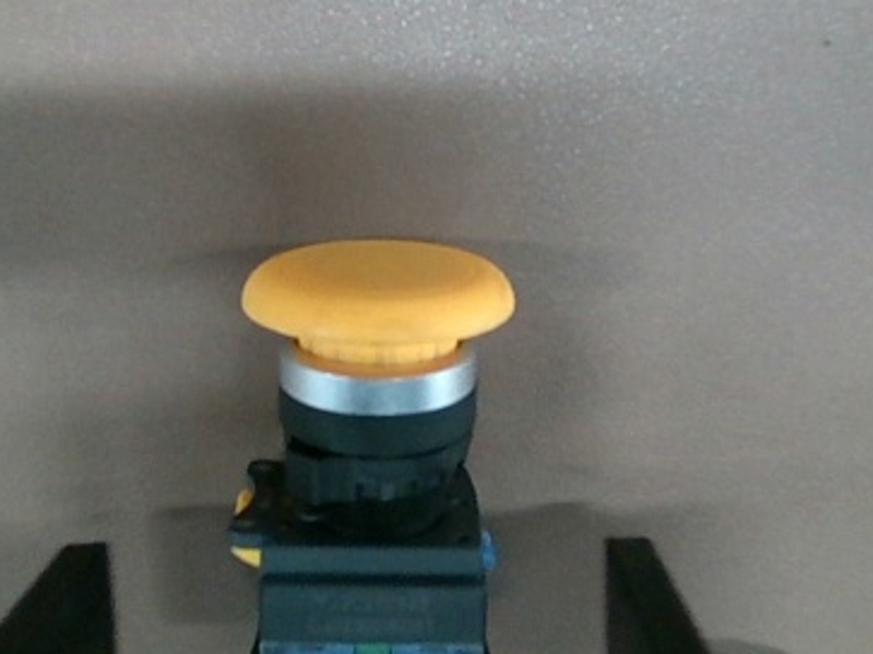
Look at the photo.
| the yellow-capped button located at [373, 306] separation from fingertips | 6.3 centimetres |
